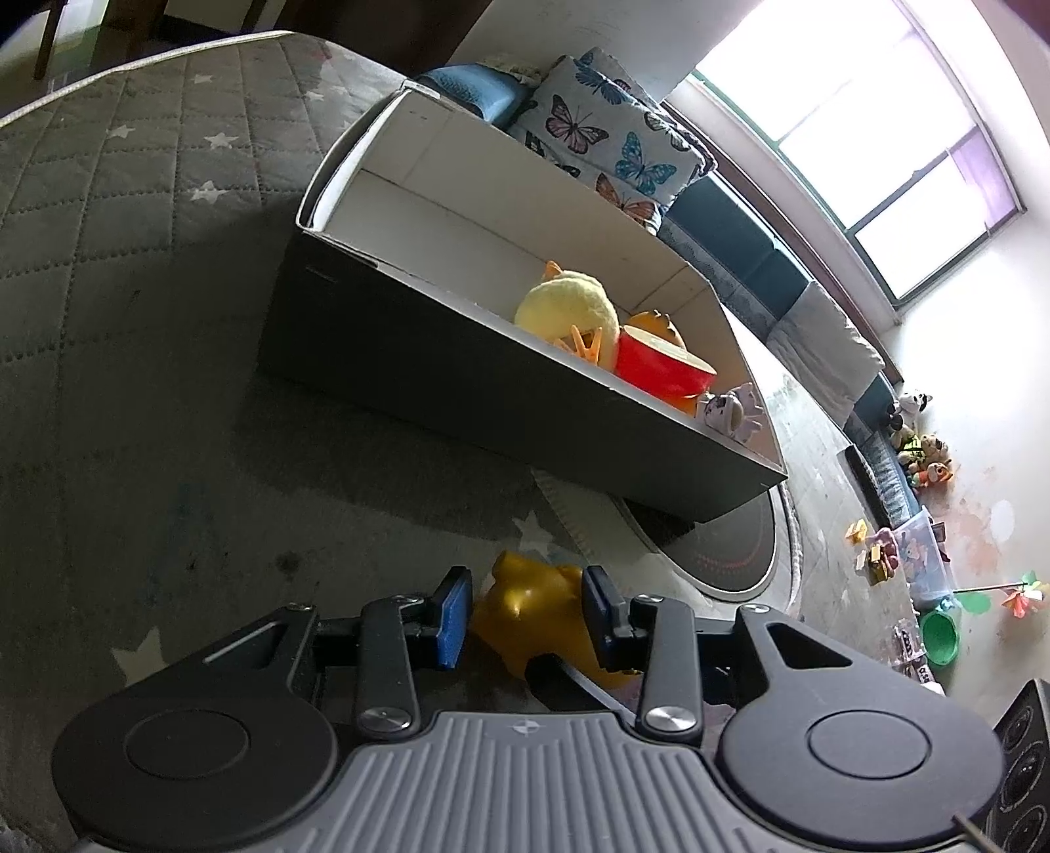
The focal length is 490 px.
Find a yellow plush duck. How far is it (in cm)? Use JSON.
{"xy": [570, 312], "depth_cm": 23.2}
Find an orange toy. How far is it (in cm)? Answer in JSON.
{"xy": [530, 614], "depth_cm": 14.6}
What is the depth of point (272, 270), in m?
0.201
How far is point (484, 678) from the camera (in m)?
0.169
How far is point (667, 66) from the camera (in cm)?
134.6
